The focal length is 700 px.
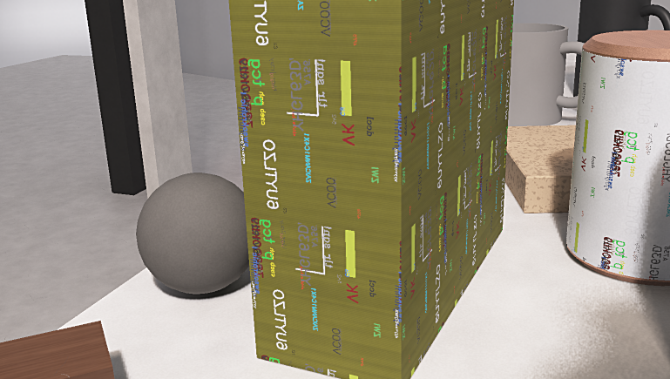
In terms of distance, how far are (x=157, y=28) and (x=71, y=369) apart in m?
1.523

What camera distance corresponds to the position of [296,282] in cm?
25.9

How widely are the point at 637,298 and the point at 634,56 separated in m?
0.108

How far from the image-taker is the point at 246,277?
0.350 metres

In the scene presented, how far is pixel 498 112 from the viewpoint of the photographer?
0.350 meters

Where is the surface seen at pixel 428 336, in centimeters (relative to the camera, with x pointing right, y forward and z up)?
(3.7, 27.8, -5.8)

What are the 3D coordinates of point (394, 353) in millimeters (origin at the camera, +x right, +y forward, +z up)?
(21, 250, -58)

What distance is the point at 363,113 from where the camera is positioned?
8.89 inches

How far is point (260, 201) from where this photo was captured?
10.02 inches

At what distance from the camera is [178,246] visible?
304mm

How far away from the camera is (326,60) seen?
0.226m

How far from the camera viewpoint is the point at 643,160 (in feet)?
1.009

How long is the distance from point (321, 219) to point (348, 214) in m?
0.011

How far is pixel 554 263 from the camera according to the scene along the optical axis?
353 millimetres

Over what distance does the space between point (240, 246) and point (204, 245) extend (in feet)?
0.058

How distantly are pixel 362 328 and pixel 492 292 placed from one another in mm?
97

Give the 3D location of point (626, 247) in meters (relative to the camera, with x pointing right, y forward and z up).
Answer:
(0.135, 0.323, -0.027)

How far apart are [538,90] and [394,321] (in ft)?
1.337

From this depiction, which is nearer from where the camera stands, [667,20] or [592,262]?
[592,262]
